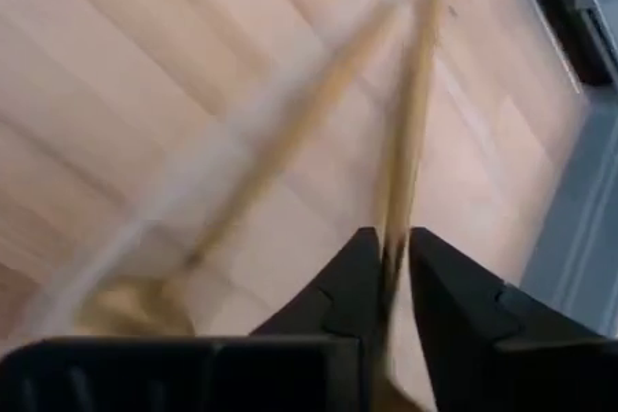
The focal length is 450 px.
hand-frame displacement to the gold spoon at (132, 308) ... 7.5cm left; 2.7cm down; 0.8cm forward.
